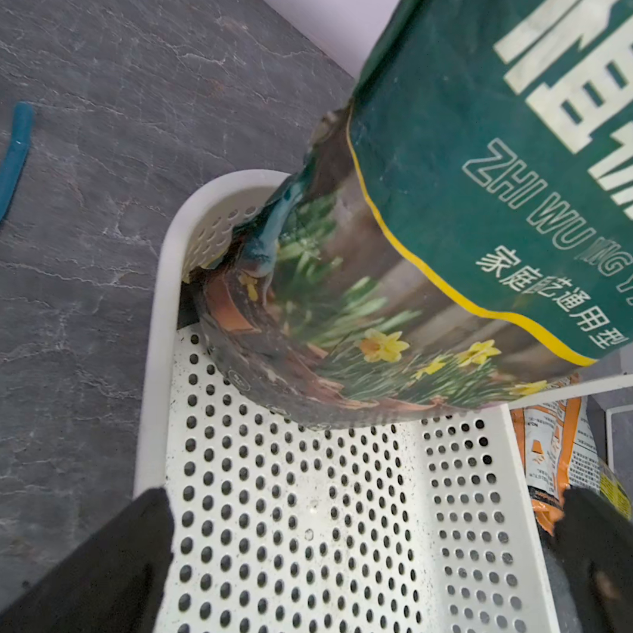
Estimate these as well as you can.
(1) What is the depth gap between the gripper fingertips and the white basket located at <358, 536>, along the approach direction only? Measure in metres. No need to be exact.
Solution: 0.11
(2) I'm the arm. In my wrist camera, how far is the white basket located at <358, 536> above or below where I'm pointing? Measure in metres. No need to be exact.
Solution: down by 0.19
